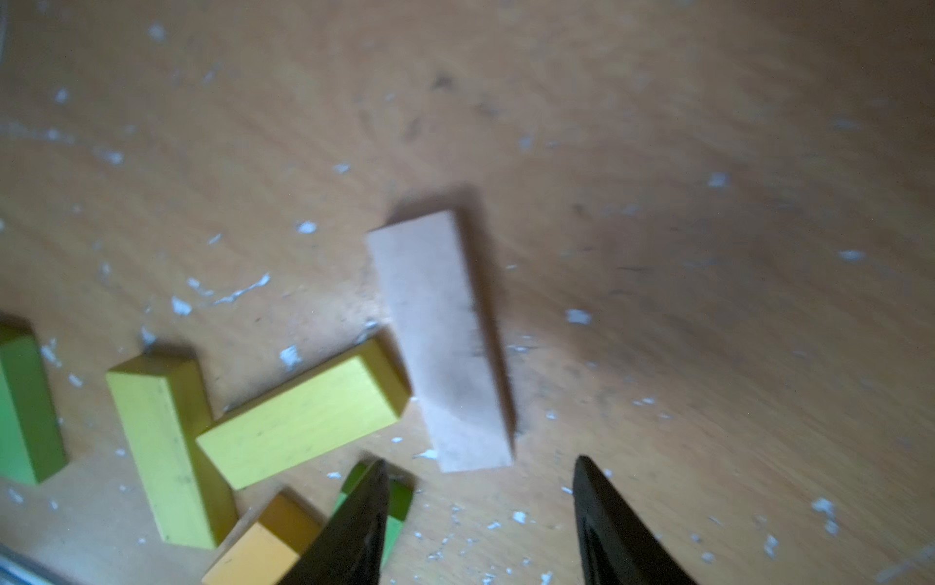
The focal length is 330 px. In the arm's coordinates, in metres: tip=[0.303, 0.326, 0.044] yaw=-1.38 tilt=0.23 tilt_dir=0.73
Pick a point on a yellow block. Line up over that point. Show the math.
Yellow block: at (303, 415)
Spot straight below the gripper: (478, 427)
Offset right in the picture ≈ -0.067 m
Offset up in the picture ≈ -0.002 m
Picture right, in the arm's axes = (cos(yaw), sin(yaw)) = (cos(-1.38), sin(-1.38)) = (0.190, -0.982)
Picture up, in the arm's axes = (-sin(yaw), cos(yaw)) = (0.982, 0.190)
Move = offset right × picture right + offset up × picture up = -0.067 × (0.190, -0.982) + (-0.002) × (0.982, 0.190) = (-0.015, 0.065) m
Target = tip + move = (0.303, 0.326) + (-0.015, 0.065) = (0.288, 0.391) m
Distance to move = √((-0.015)² + 0.065²) = 0.067 m
Lined up already (within 0.02 m)? 0.067 ≥ 0.02, so no
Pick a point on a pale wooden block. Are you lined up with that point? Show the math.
Pale wooden block: at (440, 344)
Spot straight below the gripper: (478, 427)
Offset right in the picture ≈ -0.013 m
Offset up in the picture ≈ 0.029 m
Picture right, in the arm's axes = (cos(yaw), sin(yaw)) = (cos(-1.38), sin(-1.38)) = (0.190, -0.982)
Picture up, in the arm's axes = (-sin(yaw), cos(yaw)) = (0.982, 0.190)
Move = offset right × picture right + offset up × picture up = -0.013 × (0.190, -0.982) + 0.029 × (0.982, 0.190) = (0.026, 0.018) m
Target = tip + move = (0.303, 0.326) + (0.026, 0.018) = (0.329, 0.344) m
Distance to move = √(0.026² + 0.018²) = 0.032 m
Lined up (within 0.02 m)? 0.032 ≥ 0.02, so no
